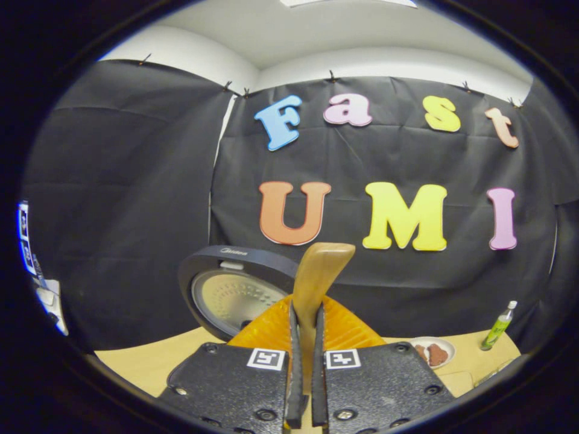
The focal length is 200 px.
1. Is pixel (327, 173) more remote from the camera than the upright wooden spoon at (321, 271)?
yes
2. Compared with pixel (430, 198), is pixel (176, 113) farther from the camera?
yes
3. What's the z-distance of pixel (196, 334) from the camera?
around 18.7 inches
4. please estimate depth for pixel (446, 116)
around 21.5 inches
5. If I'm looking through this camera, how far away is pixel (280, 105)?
around 33.3 inches
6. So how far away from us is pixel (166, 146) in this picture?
around 27.9 inches
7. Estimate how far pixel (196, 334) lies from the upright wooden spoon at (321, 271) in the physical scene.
around 25.7 inches
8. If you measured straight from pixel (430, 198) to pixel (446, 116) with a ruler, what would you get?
around 19.5 inches
